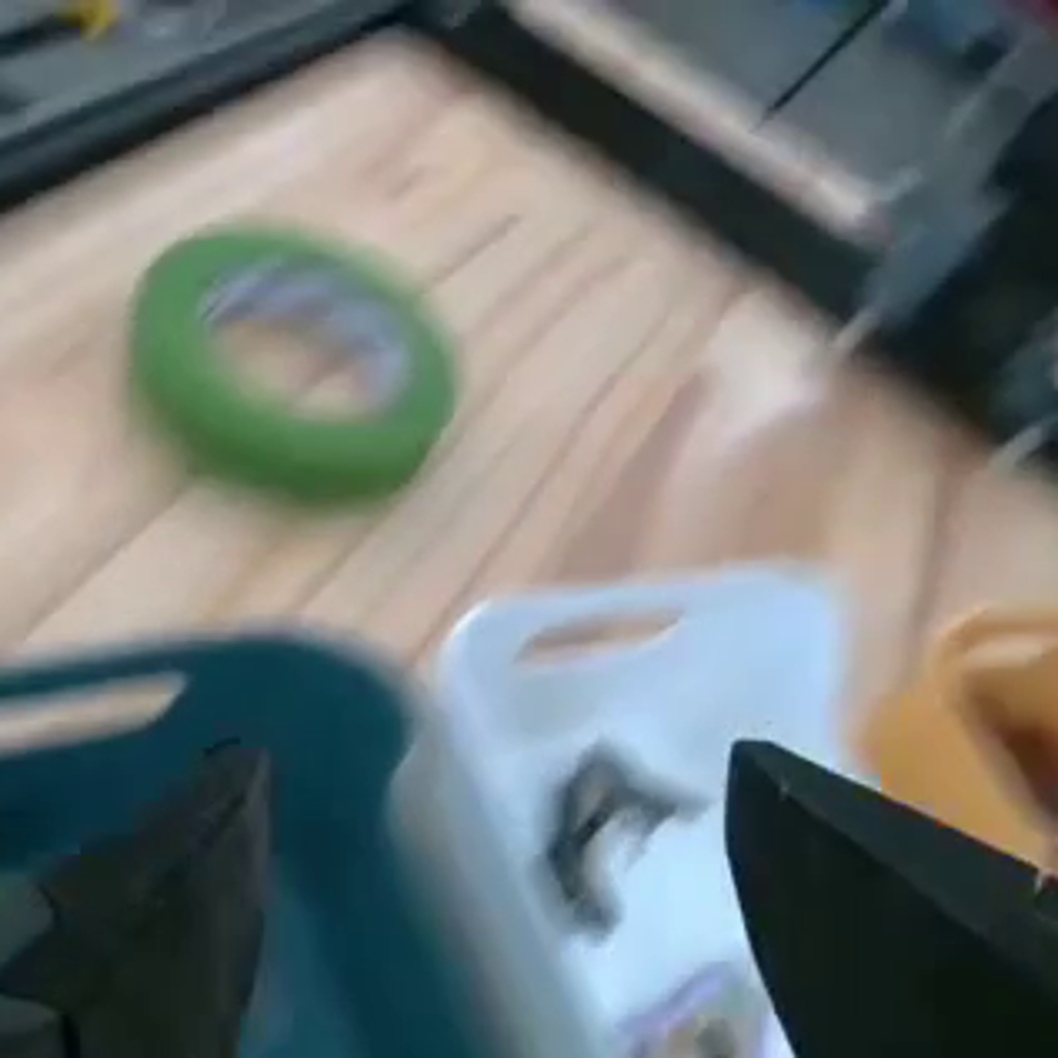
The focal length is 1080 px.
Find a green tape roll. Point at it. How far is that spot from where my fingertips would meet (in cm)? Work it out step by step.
Where the fingertips would meet: pixel (510, 800), depth ~ 11.0 cm
Green tape roll: pixel (235, 272), depth ~ 40.4 cm
Ahead = object depth - fingertip depth = 40.4 - 11.0 = 29.4 cm
Right of the fingertips ~ -7.5 cm
Down from the fingertips ~ -14.6 cm
Distance = sqrt(ahead**2 + right**2 + down**2) = sqrt(29.4**2 + (-7.5)**2 + (-14.6)**2) = 33.7 cm
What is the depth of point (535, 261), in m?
0.528
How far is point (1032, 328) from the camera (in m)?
0.555
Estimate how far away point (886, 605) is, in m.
0.467
